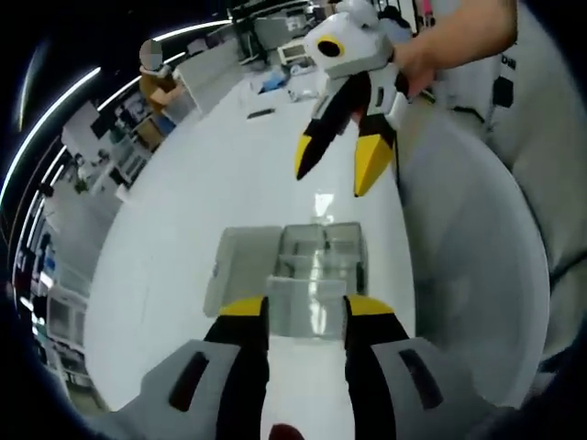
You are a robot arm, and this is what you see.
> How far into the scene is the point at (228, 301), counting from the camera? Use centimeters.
Close to 27 cm.
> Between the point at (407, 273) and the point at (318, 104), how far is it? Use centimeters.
Roughly 26 cm in a straight line.
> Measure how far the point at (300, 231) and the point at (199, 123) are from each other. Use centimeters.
My estimate is 97 cm.
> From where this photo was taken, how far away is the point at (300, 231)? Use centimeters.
I'd estimate 30 cm.
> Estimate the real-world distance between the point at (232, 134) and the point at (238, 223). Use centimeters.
About 42 cm.
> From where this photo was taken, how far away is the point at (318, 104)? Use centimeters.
I'd estimate 20 cm.
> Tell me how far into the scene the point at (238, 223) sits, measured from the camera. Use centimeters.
The depth is 39 cm.
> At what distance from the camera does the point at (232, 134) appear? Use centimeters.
Roughly 65 cm.
